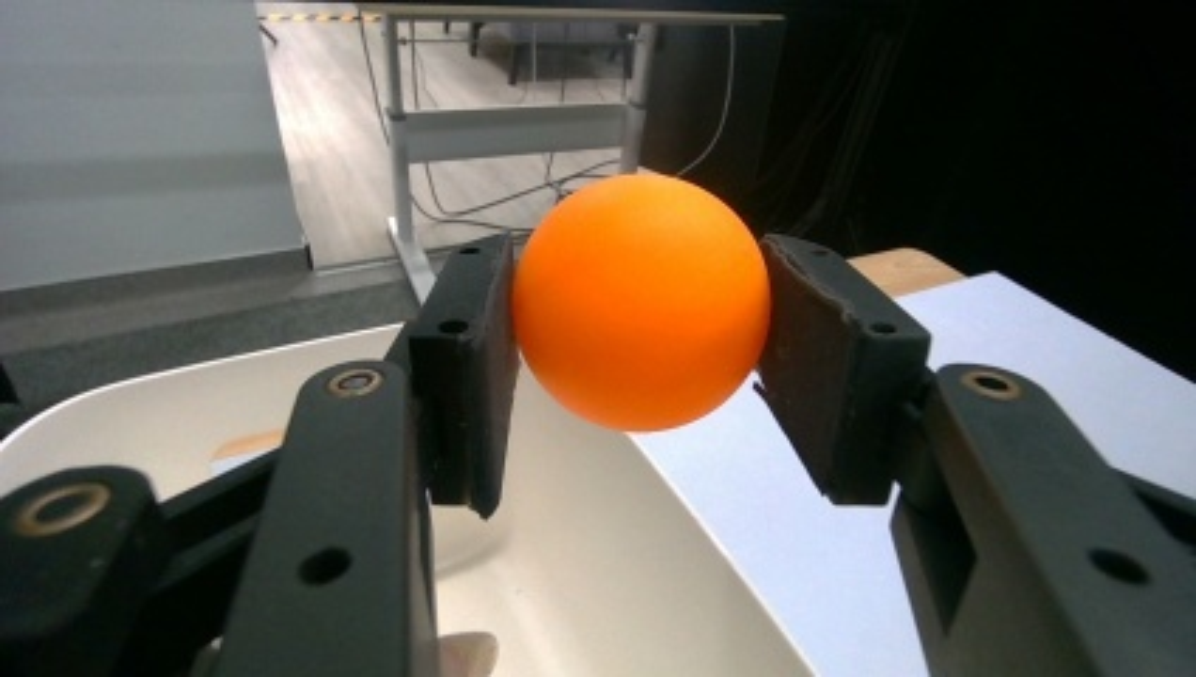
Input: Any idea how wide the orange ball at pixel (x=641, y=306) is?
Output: 43 millimetres
